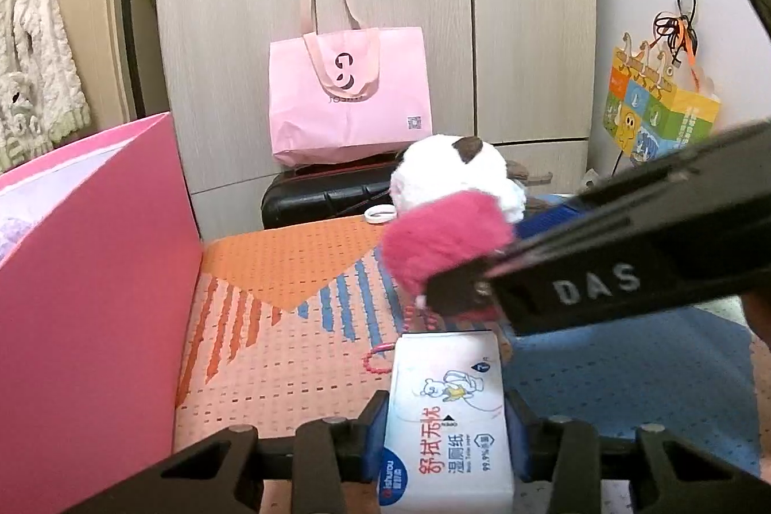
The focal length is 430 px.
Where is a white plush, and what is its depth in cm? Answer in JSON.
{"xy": [433, 170], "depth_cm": 23.5}
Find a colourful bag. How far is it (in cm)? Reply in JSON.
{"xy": [347, 95], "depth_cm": 74.6}
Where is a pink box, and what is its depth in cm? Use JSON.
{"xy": [85, 313], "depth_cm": 10.1}
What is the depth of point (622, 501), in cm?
13.1
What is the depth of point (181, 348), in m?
0.195
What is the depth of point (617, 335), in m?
0.205
